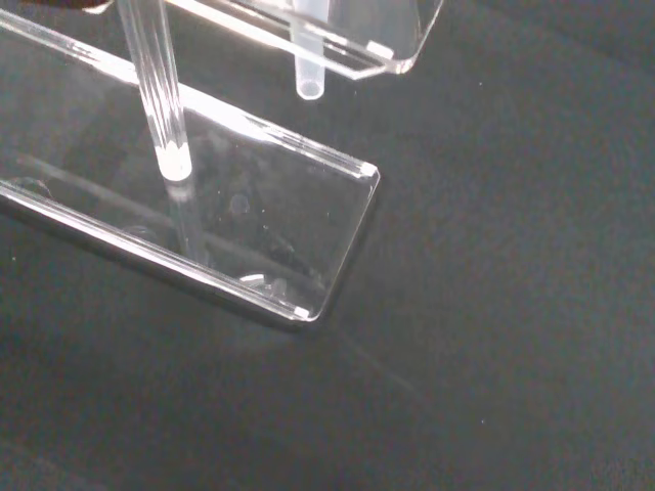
From this vantage point, how far off is the point at (345,298)?
31.6cm
How far is it from the point at (553,165) over to the point seen at (219,220)?
19.4cm
Say whether the point at (511,469) is located less than 19cm from the camera that shot this. Return a boolean.
False
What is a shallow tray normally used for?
A shallow tray is normally used for holding or carrying small items.
How far would I have to move to get from the point at (511,469) to the point at (587,24) in a straight line?
28.9cm
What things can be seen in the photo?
A clear rectangular tray-like piece, part of another clear plastic piece, a clear rod or tube and a translucent whitish tube are seen over a dark surface.
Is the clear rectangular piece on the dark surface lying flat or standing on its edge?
It is lying flat.
